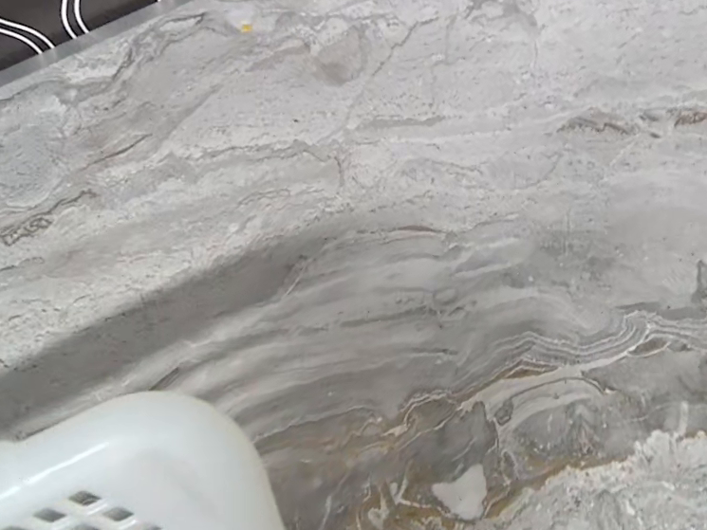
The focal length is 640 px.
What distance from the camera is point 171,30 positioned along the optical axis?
1.307 feet

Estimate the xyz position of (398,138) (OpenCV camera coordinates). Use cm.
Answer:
(2.5, -5.9, 32.2)

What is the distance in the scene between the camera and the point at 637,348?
0.244 metres

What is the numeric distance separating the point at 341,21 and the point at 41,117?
6.96 inches

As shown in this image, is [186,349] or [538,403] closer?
[538,403]

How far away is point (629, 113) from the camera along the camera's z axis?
0.943 ft

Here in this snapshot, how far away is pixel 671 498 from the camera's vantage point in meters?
0.219

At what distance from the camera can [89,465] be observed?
0.180m

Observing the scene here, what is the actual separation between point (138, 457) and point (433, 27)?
254 mm

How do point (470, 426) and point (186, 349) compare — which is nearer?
point (470, 426)

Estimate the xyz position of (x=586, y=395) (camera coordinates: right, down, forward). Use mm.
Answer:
(95, 50, 243)

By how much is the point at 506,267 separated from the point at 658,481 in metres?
0.104

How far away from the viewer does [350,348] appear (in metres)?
0.284

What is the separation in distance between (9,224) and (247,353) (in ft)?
0.523

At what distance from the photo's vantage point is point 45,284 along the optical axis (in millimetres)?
349

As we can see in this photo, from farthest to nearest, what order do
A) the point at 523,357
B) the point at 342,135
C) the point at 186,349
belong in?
the point at 342,135
the point at 186,349
the point at 523,357

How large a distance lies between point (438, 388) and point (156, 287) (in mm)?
148

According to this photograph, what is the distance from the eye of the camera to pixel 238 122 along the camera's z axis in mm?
355

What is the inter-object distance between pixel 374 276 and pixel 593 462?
0.122 meters

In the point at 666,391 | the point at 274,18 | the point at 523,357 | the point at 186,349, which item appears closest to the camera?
the point at 666,391

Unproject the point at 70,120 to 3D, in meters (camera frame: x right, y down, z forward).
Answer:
(-0.151, -0.074, 0.392)

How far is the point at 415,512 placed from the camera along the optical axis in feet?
0.810

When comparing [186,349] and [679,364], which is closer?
[679,364]
